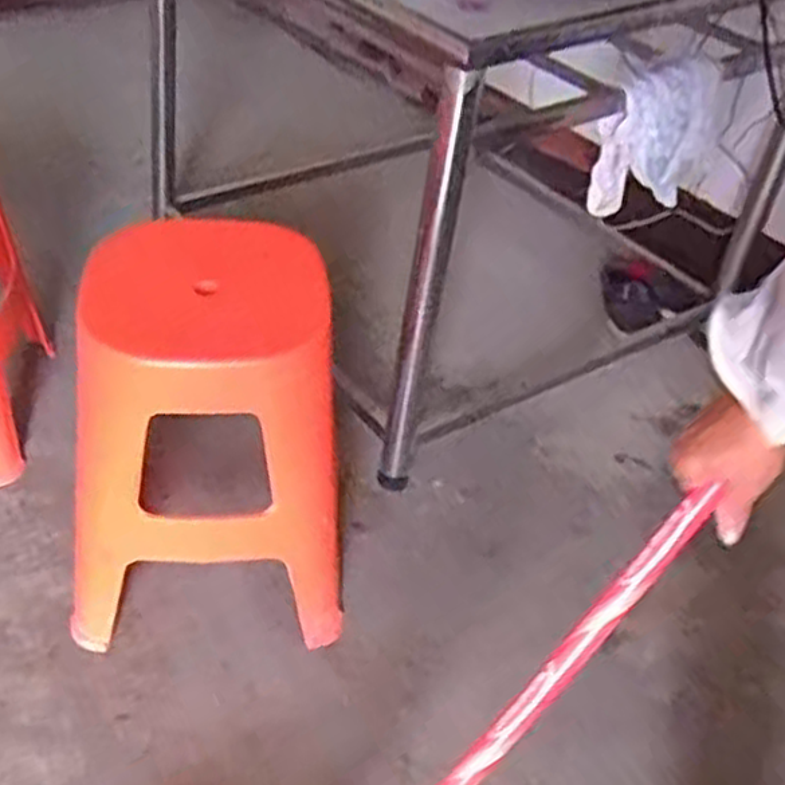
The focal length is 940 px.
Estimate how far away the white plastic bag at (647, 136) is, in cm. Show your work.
Opposite edges: (714, 65), (595, 217)
Actual size ≈ 27.1 cm
Size in the image = sqrt((714 - 595)^2 + (217 - 65)^2) = 193 px
Depth = focal length * actual size / size in the image = 940 * 27.1 / 193 = 132.0 cm
